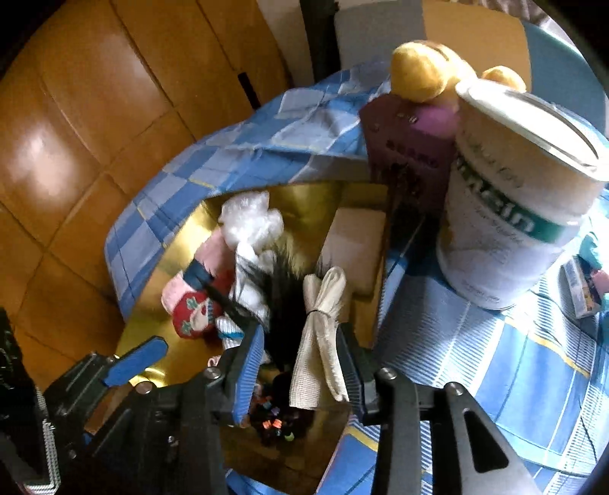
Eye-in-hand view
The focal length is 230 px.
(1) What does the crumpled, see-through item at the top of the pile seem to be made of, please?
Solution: It seems to be made of thin clear plastic.
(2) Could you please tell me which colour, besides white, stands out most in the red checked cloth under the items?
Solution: Blue
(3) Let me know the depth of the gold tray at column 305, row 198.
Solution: 26.6cm
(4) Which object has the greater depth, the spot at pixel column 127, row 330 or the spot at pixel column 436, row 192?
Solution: The spot at pixel column 127, row 330
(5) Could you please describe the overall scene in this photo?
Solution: A shiny open container holding assorted small items, including bundled fabric and crumpled clear plastic, rests on a checked cloth. Beside it are a large pale tub and a dark purple object with something yellow and plush-looking on top. Black gripper parts with blue pads reach in from the bottom, and a brown tiled surface is at the left.
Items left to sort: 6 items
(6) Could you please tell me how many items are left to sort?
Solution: 6 items
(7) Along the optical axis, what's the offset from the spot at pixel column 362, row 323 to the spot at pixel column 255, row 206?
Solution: 3.0cm
